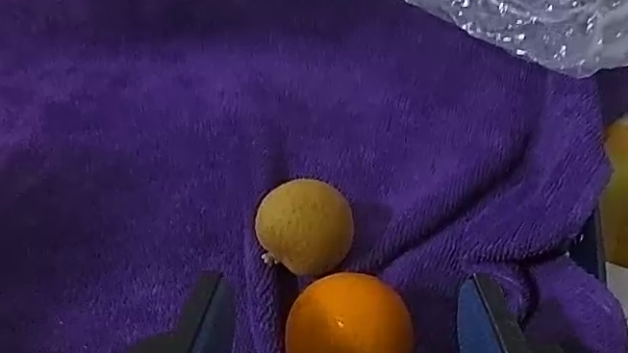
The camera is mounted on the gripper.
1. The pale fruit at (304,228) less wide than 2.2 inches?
Yes.
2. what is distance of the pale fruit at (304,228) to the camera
Roughly 6.3 inches.
